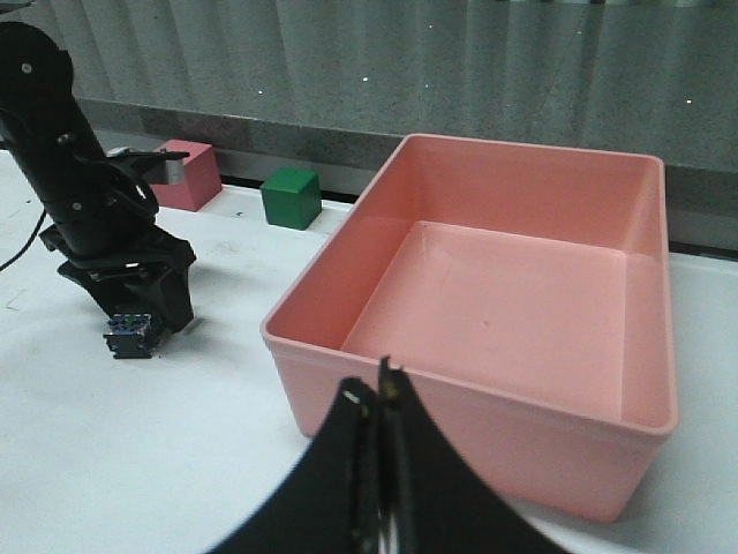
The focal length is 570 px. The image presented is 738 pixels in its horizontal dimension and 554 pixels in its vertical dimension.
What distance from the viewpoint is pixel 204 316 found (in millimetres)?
529

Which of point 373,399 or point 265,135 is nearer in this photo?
point 373,399

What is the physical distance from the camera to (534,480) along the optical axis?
34.4 cm

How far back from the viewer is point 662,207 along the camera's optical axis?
0.451 meters

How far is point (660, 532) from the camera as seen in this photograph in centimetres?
34.5

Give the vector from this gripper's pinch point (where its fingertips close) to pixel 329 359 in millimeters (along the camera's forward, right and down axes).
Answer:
(225, -25, 26)

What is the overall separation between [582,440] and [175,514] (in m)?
0.259

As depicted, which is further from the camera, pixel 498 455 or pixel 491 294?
pixel 491 294

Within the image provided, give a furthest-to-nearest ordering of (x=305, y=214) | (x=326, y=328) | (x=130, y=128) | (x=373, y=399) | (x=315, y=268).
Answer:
(x=130, y=128) > (x=305, y=214) > (x=326, y=328) > (x=315, y=268) > (x=373, y=399)

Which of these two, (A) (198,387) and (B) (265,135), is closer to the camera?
(A) (198,387)

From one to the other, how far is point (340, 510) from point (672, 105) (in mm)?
675

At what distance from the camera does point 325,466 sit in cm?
8.0

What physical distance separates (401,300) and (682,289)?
0.253 m

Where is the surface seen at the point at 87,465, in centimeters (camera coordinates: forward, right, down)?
(40.8, -19.8, 14.4)

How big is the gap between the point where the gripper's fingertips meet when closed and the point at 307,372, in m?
0.250

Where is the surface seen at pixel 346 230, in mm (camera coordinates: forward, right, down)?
(455, -15, -27)

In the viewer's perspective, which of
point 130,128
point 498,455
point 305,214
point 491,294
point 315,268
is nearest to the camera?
point 498,455

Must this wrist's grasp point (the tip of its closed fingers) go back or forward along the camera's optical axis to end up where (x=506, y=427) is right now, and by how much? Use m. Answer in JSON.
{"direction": "forward", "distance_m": 0.205}

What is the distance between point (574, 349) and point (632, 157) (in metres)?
0.185

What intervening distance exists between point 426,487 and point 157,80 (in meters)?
0.808

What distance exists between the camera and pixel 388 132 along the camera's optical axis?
608mm

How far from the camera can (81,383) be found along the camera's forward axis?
0.471 meters

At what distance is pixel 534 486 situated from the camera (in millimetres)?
348

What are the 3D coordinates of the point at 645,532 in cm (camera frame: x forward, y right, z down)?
(34.5, 16.9, 16.2)

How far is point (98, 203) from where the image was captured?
1.398 ft

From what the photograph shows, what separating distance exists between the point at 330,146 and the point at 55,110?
30.3 centimetres

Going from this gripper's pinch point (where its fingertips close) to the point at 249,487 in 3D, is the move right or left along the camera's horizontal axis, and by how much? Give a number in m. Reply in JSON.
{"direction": "left", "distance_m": 0.081}
